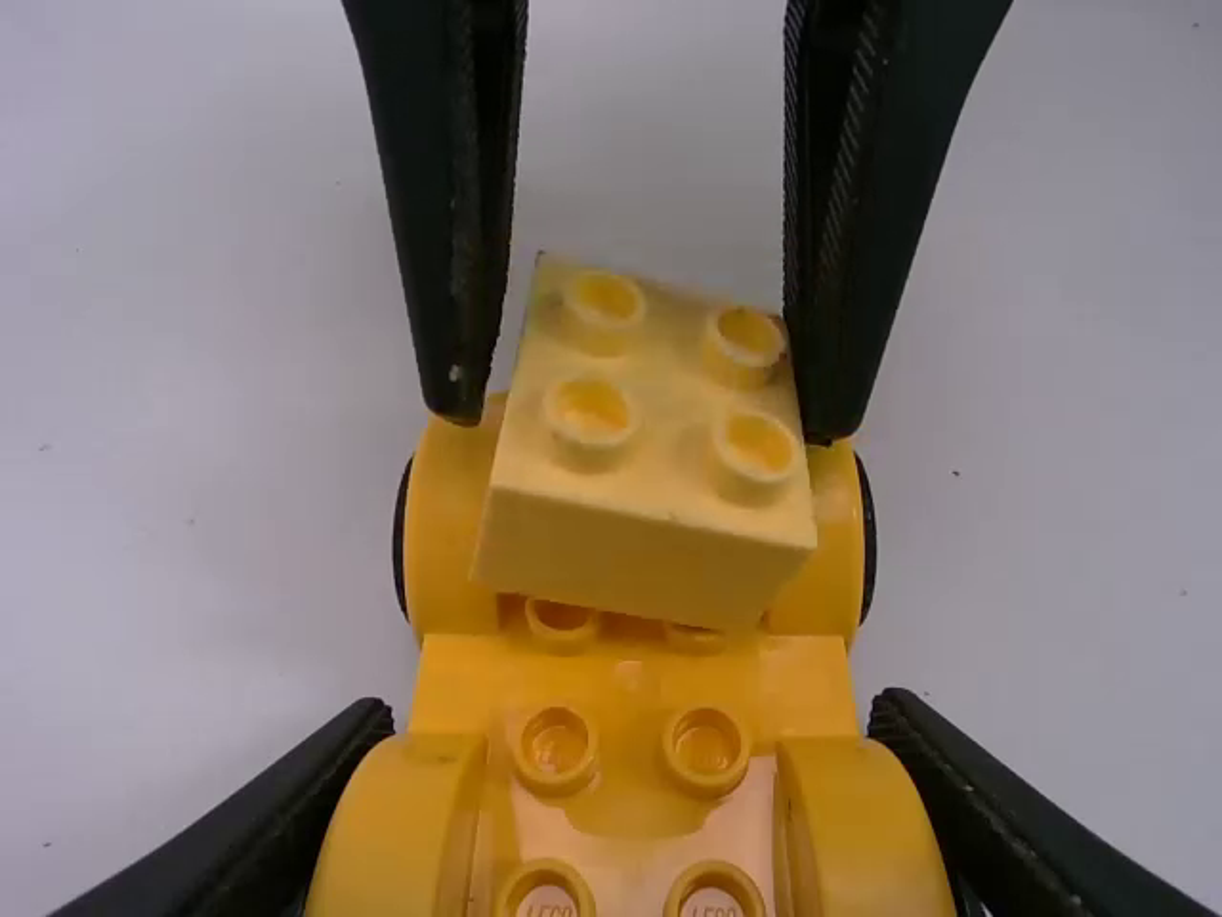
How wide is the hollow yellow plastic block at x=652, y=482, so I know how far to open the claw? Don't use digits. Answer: three centimetres
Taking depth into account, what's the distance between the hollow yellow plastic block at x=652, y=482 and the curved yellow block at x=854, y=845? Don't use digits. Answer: four centimetres
